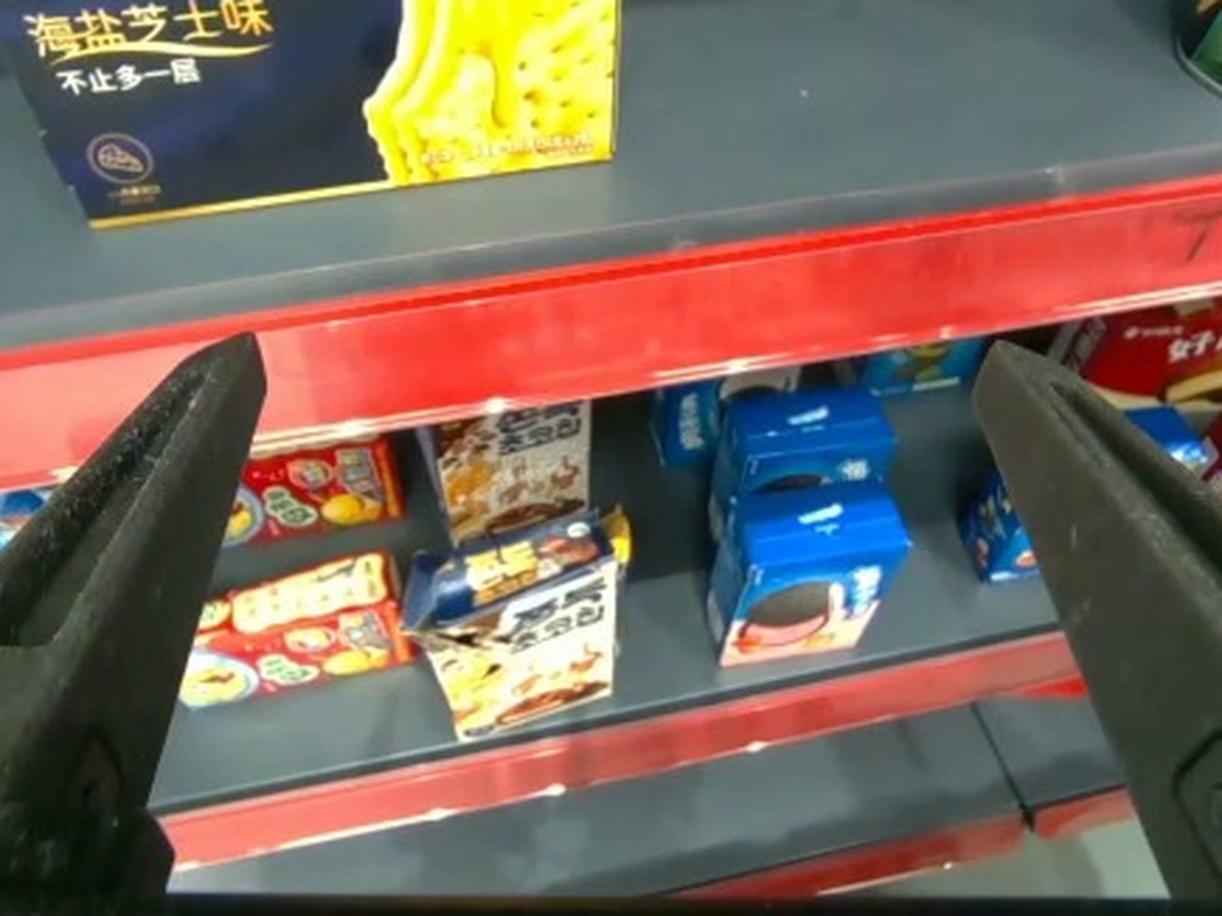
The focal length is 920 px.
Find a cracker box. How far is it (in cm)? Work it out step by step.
Position in the image: (276, 54)
Edge pixels: (12, 64), (613, 64)
Size in pixels = 613 − 12 = 601 px
Physical size ≈ 15.9 cm
Distance from the camera = focal length × physical size ÷ size in pixels = 920 × 15.9 ÷ 601 = 24.3 cm
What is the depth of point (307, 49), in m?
0.244
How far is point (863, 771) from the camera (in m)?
0.942
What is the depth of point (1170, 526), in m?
0.092
